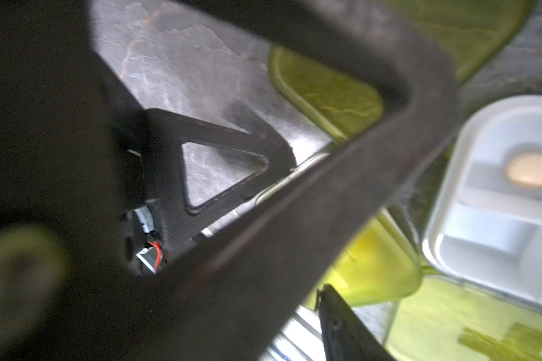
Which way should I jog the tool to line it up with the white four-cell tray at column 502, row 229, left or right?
right
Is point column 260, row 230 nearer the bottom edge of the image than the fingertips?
no
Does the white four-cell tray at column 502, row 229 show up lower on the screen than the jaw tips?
no
